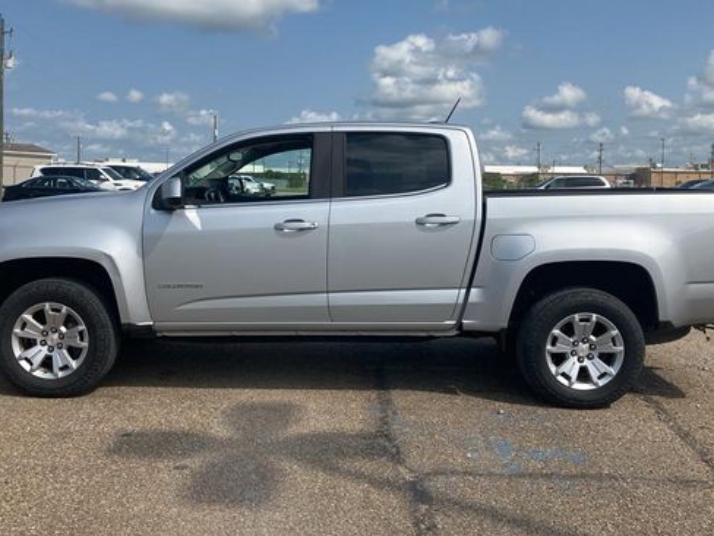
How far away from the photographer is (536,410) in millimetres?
5333

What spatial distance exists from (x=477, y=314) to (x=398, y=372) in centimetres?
109

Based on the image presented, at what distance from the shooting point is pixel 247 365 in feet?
21.0

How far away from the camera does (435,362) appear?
6557 mm

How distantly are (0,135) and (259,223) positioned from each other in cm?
3734

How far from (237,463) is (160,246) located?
68.0 inches

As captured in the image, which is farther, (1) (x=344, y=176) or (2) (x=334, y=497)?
(1) (x=344, y=176)

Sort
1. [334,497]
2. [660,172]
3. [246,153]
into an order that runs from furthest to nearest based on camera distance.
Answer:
1. [660,172]
2. [246,153]
3. [334,497]

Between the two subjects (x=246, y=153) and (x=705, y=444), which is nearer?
(x=705, y=444)

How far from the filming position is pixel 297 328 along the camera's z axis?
544 centimetres

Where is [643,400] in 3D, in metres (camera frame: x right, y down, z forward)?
(2.04, 0.94, 5.63)

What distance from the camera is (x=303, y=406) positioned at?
532cm

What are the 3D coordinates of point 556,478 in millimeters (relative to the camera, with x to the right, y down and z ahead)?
(1056, 1110, 4195)

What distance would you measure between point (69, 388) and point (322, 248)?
1.99m

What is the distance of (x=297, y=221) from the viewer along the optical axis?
530 cm

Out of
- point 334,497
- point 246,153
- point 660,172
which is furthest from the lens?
point 660,172

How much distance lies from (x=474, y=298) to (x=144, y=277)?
7.48ft

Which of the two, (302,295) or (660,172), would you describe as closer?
(302,295)

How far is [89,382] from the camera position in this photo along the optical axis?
540 cm

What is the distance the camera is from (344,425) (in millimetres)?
4953

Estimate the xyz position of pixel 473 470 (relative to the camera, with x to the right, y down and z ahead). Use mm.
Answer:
(628, 1094, 4279)

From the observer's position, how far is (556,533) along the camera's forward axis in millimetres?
3593

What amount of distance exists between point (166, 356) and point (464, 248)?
2.84 metres
